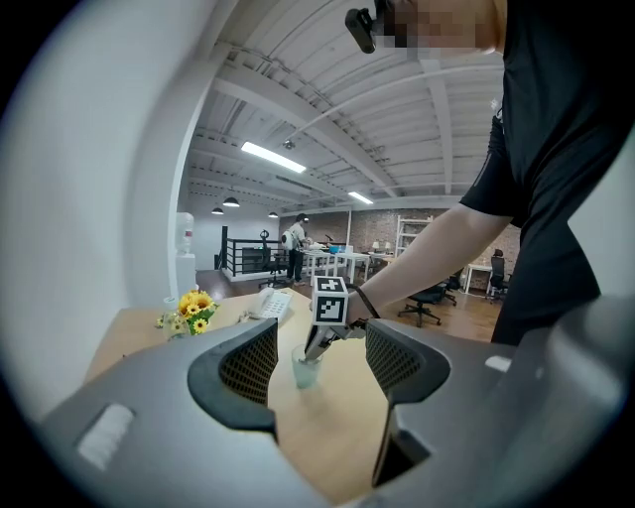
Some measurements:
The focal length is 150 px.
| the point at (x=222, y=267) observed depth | 374.3 cm |
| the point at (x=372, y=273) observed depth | 495.4 cm |
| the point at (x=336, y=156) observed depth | 299.8 cm |
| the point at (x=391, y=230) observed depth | 477.0 cm |
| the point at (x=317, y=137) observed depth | 194.4 cm |
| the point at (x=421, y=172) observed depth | 296.0 cm |
